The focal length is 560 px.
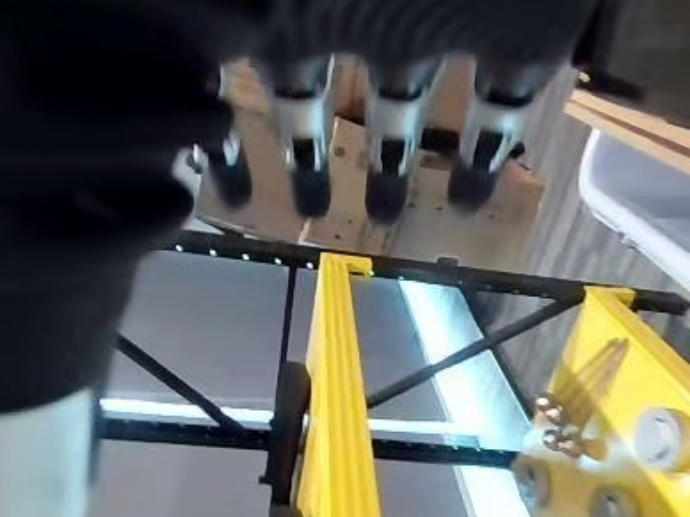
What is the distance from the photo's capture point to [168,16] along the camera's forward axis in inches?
2.75

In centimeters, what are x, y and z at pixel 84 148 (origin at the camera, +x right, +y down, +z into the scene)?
(-3.3, -1.4, 7.3)

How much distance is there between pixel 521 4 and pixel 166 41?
103 mm

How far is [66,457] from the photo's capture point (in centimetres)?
10.5

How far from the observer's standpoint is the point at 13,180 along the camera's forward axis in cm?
7.2

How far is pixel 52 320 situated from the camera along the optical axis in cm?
8.6

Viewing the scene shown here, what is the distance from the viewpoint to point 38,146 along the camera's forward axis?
70 mm

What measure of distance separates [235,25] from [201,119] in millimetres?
14

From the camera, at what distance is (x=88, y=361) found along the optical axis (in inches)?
3.82

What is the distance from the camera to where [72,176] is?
7.5cm

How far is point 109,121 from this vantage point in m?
0.073

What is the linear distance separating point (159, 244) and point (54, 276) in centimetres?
1.7

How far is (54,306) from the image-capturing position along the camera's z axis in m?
0.085

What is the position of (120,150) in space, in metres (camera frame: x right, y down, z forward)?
(-0.030, -0.014, 0.076)

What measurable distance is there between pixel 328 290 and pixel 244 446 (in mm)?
381

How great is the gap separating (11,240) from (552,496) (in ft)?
3.336

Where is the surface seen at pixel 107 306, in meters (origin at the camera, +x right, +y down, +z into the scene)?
(-0.040, 0.008, 0.094)

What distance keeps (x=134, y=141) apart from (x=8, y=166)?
0.051 feet
